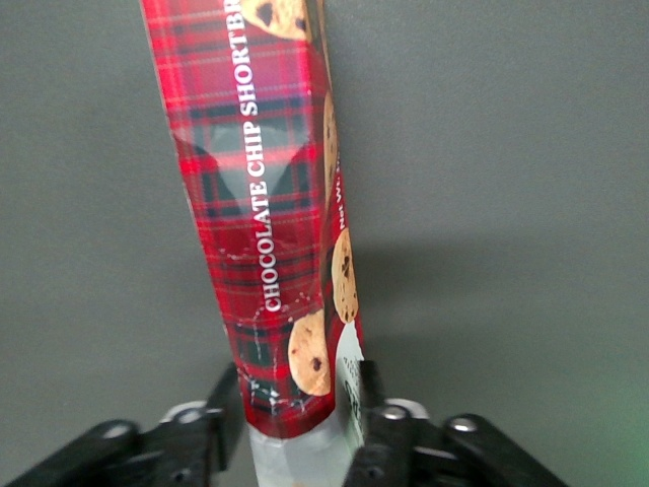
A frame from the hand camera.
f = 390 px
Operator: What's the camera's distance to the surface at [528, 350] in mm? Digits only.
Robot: 219
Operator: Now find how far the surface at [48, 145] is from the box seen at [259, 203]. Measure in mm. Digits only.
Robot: 148
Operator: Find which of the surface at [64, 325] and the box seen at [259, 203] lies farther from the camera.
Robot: surface at [64, 325]
